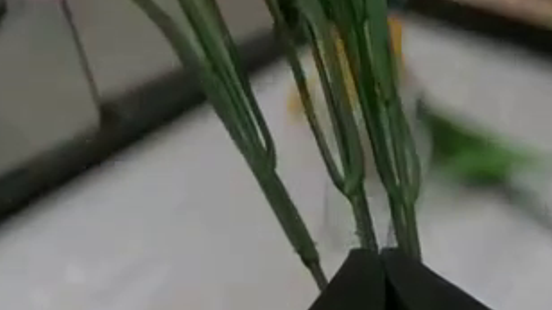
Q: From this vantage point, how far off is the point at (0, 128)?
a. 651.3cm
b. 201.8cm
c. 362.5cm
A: b.
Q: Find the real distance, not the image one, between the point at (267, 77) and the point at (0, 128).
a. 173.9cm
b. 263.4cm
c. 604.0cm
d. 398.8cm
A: a.
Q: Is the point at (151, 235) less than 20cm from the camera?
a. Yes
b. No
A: b.
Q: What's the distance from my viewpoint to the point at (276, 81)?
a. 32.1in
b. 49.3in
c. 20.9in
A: c.
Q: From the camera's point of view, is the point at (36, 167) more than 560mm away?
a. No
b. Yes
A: a.
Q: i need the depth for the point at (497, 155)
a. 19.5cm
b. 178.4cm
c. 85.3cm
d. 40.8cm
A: d.
